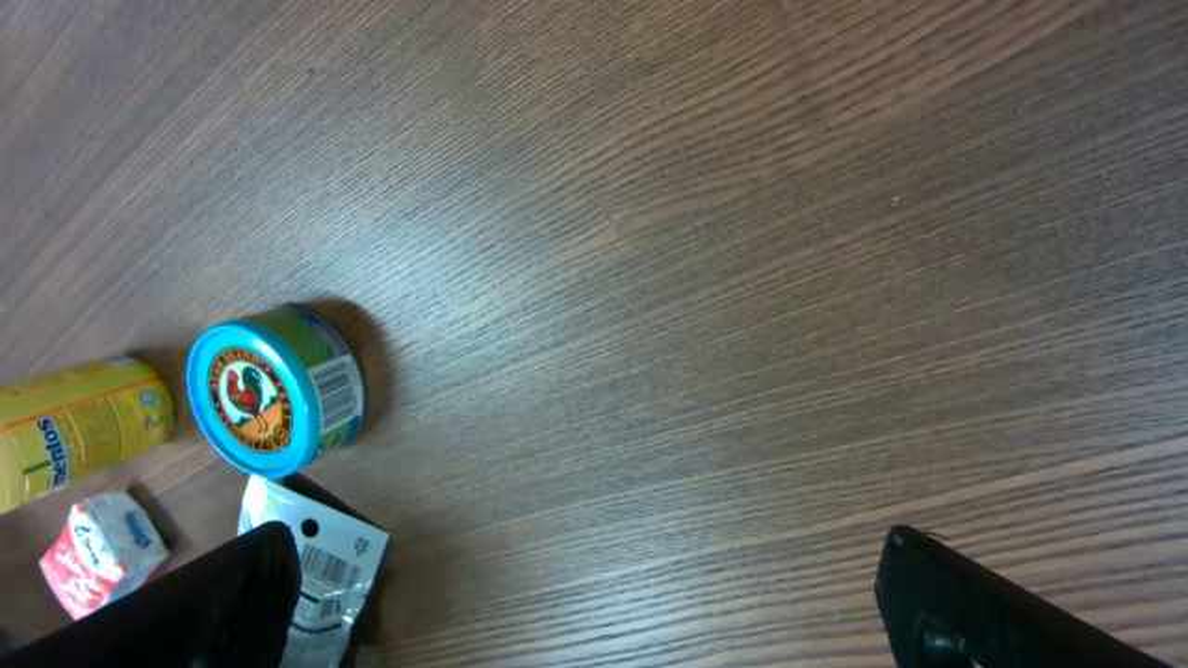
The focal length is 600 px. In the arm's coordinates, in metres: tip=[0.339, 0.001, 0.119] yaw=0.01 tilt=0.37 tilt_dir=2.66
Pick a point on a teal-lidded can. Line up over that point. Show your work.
Teal-lidded can: at (273, 379)
Spot straight below the gripper: (710, 343)
Offset right in the image ≈ -0.174 m
Offset up in the image ≈ -0.025 m
Image right, in the arm's axes = (cos(yaw), sin(yaw)) = (cos(0.01), sin(0.01)) = (1.000, 0.010)
Image up, in the arm's axes = (-sin(yaw), cos(yaw)) = (-0.010, 1.000)
Move = offset right · image right + offset up · image up = -0.174 · (1.000, 0.010) + (-0.025) · (-0.010, 1.000) = (-0.174, -0.027) m
New position = tip + move = (0.339, 0.001) + (-0.174, -0.027) = (0.165, -0.026) m
Distance to move = √((-0.174)² + (-0.027)²) = 0.176 m
Already lined up (within 0.02 m)? 0.176 ≥ 0.02, so no
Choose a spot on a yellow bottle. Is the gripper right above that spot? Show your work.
Yellow bottle: at (88, 414)
Spot straight below the gripper: (710, 343)
Offset right in the image ≈ -0.290 m
Offset up in the image ≈ -0.054 m
Image right, in the arm's axes = (cos(yaw), sin(yaw)) = (cos(0.01), sin(0.01)) = (1.000, 0.010)
Image up, in the arm's axes = (-sin(yaw), cos(yaw)) = (-0.010, 1.000)
Move = offset right · image right + offset up · image up = -0.290 · (1.000, 0.010) + (-0.054) · (-0.010, 1.000) = (-0.289, -0.057) m
New position = tip + move = (0.339, 0.001) + (-0.289, -0.057) = (0.050, -0.056) m
Distance to move = √((-0.289)² + (-0.057)²) = 0.295 m
Lined up (within 0.02 m)? 0.295 ≥ 0.02, so no
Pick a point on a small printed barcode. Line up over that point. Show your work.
Small printed barcode: at (336, 381)
Spot straight below the gripper: (710, 343)
Offset right in the image ≈ -0.155 m
Offset up in the image ≈ -0.028 m
Image right, in the arm's axes = (cos(yaw), sin(yaw)) = (cos(0.01), sin(0.01)) = (1.000, 0.010)
Image up, in the arm's axes = (-sin(yaw), cos(yaw)) = (-0.010, 1.000)
Move = offset right · image right + offset up · image up = -0.155 · (1.000, 0.010) + (-0.028) · (-0.010, 1.000) = (-0.155, -0.030) m
New position = tip + move = (0.339, 0.001) + (-0.155, -0.030) = (0.184, -0.029) m
Distance to move = √((-0.155)² + (-0.030)²) = 0.158 m
Already lined up (within 0.02 m)? 0.158 ≥ 0.02, so no
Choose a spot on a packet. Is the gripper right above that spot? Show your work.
Packet: at (104, 555)
Spot straight below the gripper: (710, 343)
Offset right in the image ≈ -0.329 m
Offset up in the image ≈ -0.152 m
Image right, in the arm's axes = (cos(yaw), sin(yaw)) = (cos(0.01), sin(0.01)) = (1.000, 0.010)
Image up, in the arm's axes = (-sin(yaw), cos(yaw)) = (-0.010, 1.000)
Move = offset right · image right + offset up · image up = -0.329 · (1.000, 0.010) + (-0.152) · (-0.010, 1.000) = (-0.327, -0.155) m
New position = tip + move = (0.339, 0.001) + (-0.327, -0.155) = (0.012, -0.154) m
Distance to move = √((-0.327)² + (-0.155)²) = 0.362 m
Lined up (within 0.02 m)? 0.362 ≥ 0.02, so no
